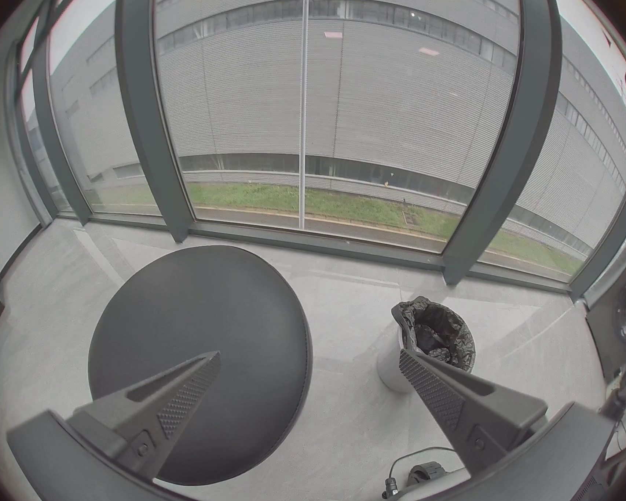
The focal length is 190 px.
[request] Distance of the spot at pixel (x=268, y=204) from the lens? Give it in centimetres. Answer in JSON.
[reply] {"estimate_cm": 88.0}
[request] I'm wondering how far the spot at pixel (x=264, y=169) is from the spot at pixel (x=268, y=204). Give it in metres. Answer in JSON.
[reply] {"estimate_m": 0.171}
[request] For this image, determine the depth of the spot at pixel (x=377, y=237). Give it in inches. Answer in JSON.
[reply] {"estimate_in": 35.9}
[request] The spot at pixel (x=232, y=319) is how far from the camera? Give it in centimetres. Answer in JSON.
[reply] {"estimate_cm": 21.0}
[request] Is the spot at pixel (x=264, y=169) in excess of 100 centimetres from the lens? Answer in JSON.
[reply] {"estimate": false}
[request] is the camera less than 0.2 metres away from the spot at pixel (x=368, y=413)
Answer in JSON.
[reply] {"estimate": false}
